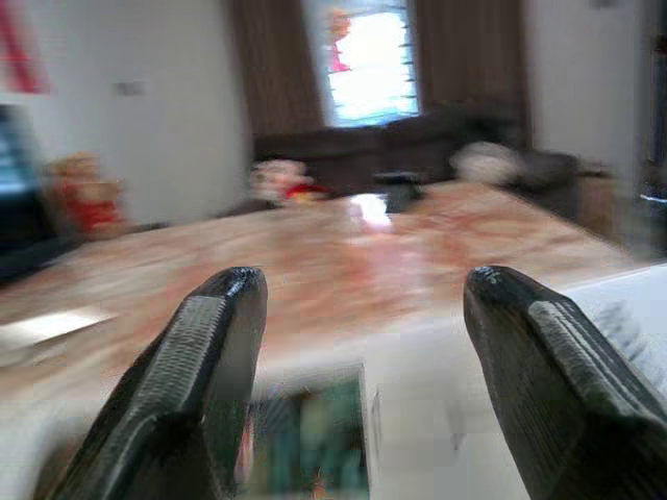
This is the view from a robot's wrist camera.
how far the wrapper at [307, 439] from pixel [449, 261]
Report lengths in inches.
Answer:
11.7in
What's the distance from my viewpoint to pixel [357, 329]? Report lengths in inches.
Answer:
13.6in
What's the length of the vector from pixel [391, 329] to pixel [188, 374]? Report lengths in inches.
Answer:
11.2in
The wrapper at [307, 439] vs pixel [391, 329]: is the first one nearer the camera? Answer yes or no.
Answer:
Yes
